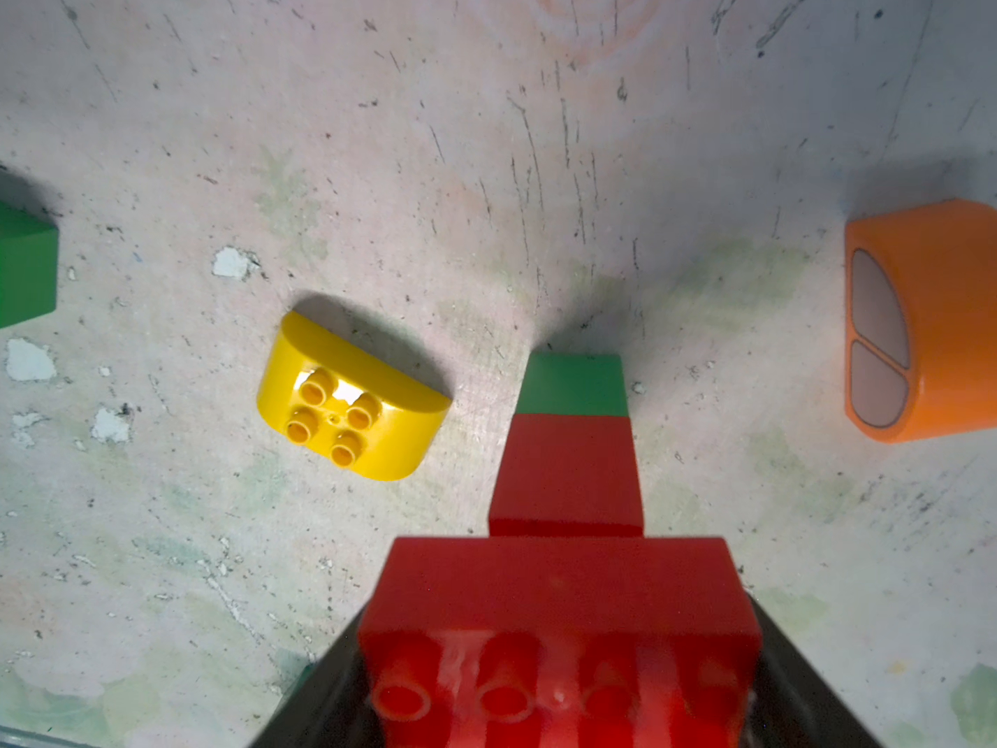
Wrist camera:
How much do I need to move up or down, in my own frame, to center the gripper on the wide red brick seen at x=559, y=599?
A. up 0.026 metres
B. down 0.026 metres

A

